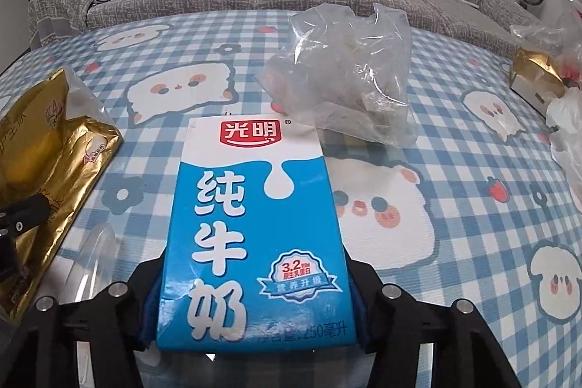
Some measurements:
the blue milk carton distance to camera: 8.3 cm
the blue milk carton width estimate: 6.3 cm
